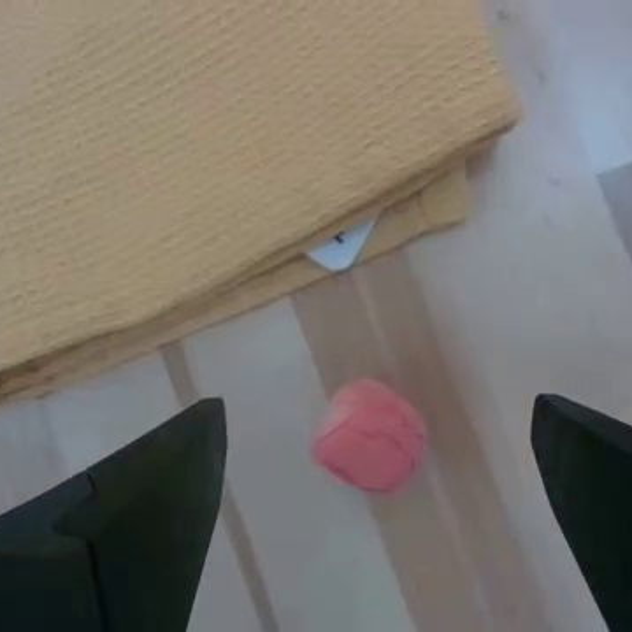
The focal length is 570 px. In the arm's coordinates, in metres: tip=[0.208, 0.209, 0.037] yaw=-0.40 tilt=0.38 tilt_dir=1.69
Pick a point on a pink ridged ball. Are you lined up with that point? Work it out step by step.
Pink ridged ball: at (369, 441)
Spot straight below the gripper: (401, 381)
Gap right in the image ≈ -0.007 m
Gap up in the image ≈ -0.013 m
Image right, in the arm's axes = (cos(yaw), sin(yaw)) = (cos(-0.40), sin(-0.40)) = (0.921, -0.389)
Image up, in the arm's axes = (-sin(yaw), cos(yaw)) = (0.389, 0.921)
Move = gap right × image right + gap up × image up = -0.007 × (0.921, -0.389) + (-0.013) × (0.389, 0.921) = (-0.012, -0.009) m
New position = tip + move = (0.208, 0.209) + (-0.012, -0.009) = (0.196, 0.200) m
Length of the move = √((-0.012)² + (-0.009)²) = 0.015 m
Lined up (within 0.02 m)? 0.015 < 0.02, so yes
